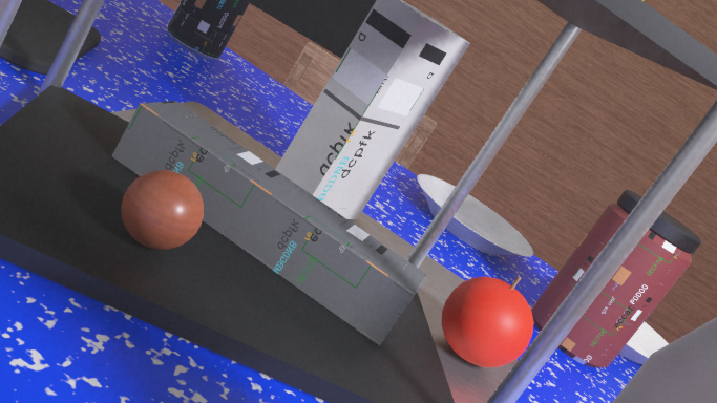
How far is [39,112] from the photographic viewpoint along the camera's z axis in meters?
0.469

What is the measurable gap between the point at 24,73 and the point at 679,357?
1.556 feet

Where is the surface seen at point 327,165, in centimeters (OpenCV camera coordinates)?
(-2.4, -2.7, 57.4)

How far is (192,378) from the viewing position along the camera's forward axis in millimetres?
344

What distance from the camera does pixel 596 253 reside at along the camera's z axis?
656 millimetres

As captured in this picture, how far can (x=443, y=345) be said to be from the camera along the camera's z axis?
20.86 inches

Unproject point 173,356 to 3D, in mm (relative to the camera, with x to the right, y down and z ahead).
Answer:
(-84, 70, 351)

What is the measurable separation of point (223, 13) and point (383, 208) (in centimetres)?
29.2

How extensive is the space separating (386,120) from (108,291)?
0.295 metres

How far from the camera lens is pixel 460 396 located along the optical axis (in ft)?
1.559

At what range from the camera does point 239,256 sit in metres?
0.449

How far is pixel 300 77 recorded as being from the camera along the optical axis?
2113 mm

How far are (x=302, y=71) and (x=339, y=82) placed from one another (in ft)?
5.132

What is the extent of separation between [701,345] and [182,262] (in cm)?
26.4

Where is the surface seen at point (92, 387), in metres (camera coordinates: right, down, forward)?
(-0.104, 0.073, 0.304)

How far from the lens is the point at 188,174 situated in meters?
0.459

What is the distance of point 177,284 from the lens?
38.2cm

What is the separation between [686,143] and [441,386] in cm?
19.6
